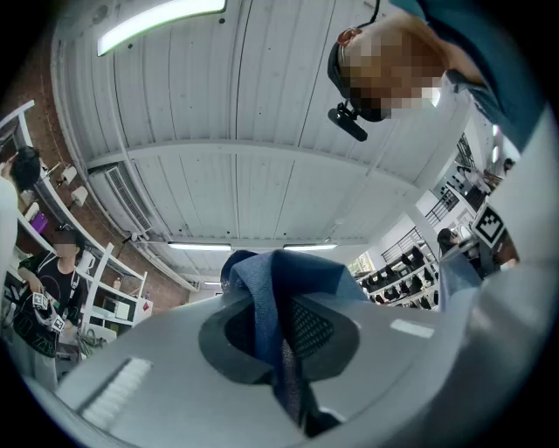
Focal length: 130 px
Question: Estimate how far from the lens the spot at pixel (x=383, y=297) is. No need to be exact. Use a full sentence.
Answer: From the viewpoint of this photo, the spot at pixel (x=383, y=297) is 2.2m away.

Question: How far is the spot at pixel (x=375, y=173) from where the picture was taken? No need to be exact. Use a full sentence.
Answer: The spot at pixel (x=375, y=173) sits 1.6m from the camera.

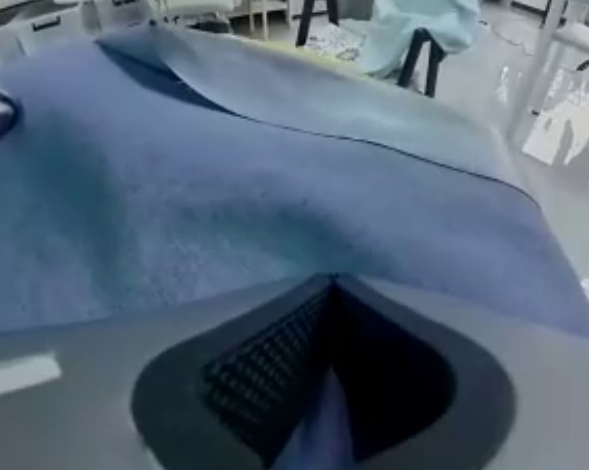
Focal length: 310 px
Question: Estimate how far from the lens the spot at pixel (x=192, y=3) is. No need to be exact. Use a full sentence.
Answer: From the viewpoint of this photo, the spot at pixel (x=192, y=3) is 1.5m away.

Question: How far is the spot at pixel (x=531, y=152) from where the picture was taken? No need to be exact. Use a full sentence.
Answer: The spot at pixel (x=531, y=152) sits 1.3m from the camera.

